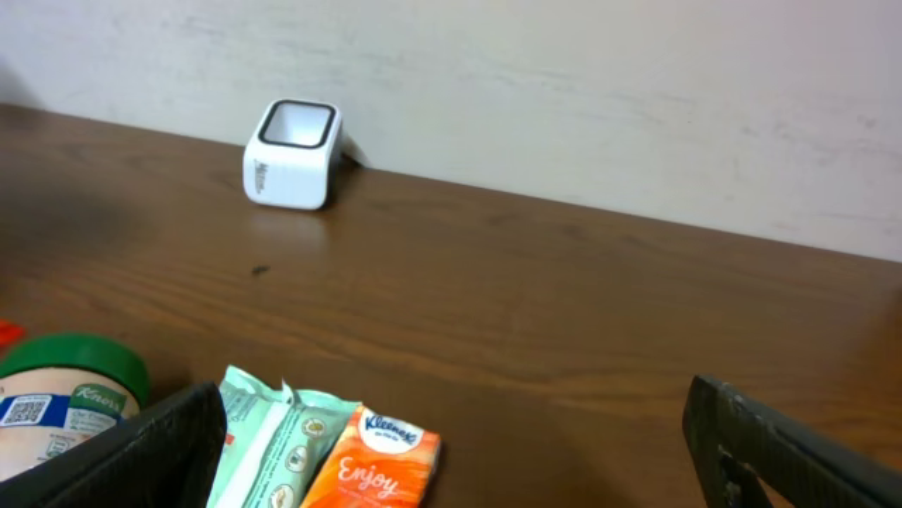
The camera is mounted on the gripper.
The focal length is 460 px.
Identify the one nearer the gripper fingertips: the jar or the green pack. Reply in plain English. Looking at the jar and the green pack, the one closer to the robot's fingers is the green pack.
